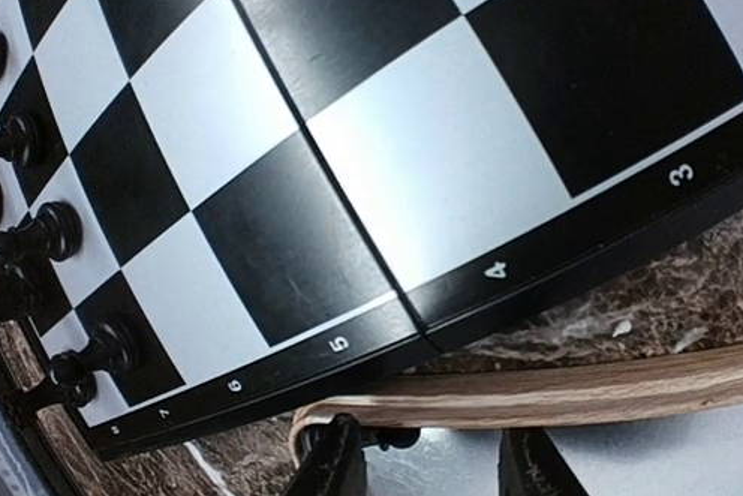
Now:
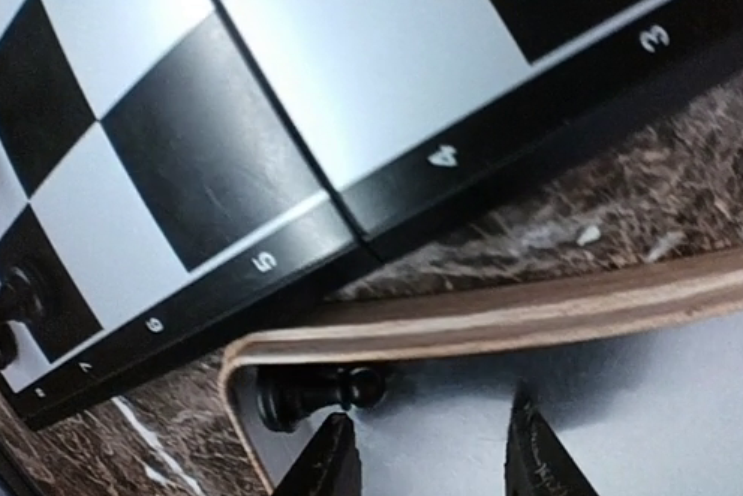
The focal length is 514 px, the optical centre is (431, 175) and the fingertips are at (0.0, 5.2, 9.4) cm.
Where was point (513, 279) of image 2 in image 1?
[553, 363]
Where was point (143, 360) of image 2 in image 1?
[221, 413]
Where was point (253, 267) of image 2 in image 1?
[329, 347]
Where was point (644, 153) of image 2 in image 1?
[674, 259]
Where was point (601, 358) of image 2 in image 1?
[628, 433]
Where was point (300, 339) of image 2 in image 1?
[365, 405]
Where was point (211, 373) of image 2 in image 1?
[279, 425]
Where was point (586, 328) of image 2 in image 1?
[613, 412]
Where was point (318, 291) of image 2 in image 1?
[383, 369]
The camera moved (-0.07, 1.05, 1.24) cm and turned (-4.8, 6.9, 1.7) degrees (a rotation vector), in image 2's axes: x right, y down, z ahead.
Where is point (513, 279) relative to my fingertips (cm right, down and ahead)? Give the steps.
Match in image 1: (553, 363)
Lens distortion: too large to triangulate
Depth by eye ≈ 8.8 cm
Right of the camera = (x - centre x) · depth / focal length = (513 - 431) · 8.8 / 514 = 1.4 cm
Down from the camera = (y - centre y) · depth / focal length = (279 - 175) · 8.8 / 514 = 1.8 cm
From the fingertips = (right, down, depth) - fingertips = (1.4, 1.8, 8.8) - (0.0, 5.2, 9.4) = (1.4, -3.4, -0.6) cm
Is that point where the fingertips would close? no
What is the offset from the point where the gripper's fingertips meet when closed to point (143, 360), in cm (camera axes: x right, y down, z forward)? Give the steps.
Match in image 1: (221, 413)
Lens distortion: too large to triangulate
Depth by eye ≈ 8.8 cm
Right of the camera ≈ -5.8 cm
Down from the camera ≈ 3.7 cm
From the fingertips = (right, down, depth) - fingertips = (-5.8, 3.7, 8.8) - (0.0, 5.2, 9.4) = (-5.8, -1.5, -0.6) cm
Is that point where the fingertips would close? no
